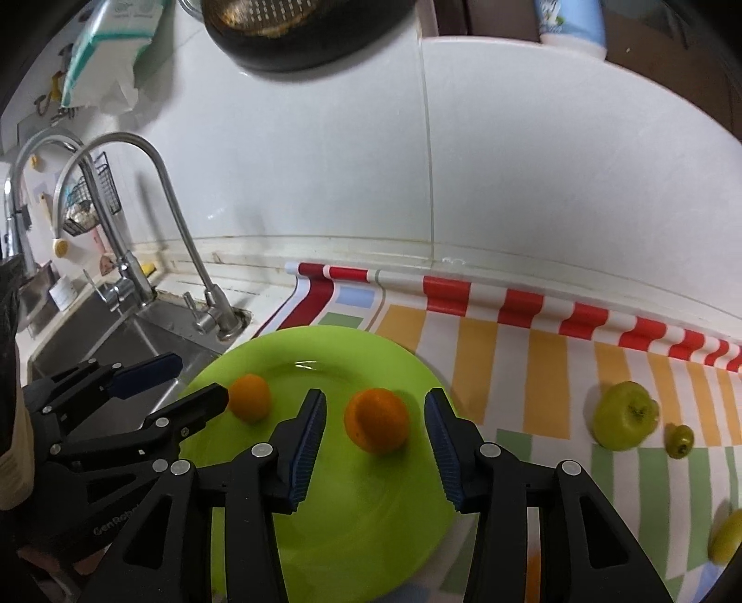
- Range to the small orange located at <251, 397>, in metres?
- 0.181 metres or so.
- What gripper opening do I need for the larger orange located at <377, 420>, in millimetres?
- 39 millimetres, roughly.
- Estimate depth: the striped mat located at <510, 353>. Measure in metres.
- Looks like 0.222 metres.
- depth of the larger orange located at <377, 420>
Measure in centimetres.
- It's 15.3 centimetres away.
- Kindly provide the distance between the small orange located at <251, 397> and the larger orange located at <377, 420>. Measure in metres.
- Best guess: 0.092 metres.
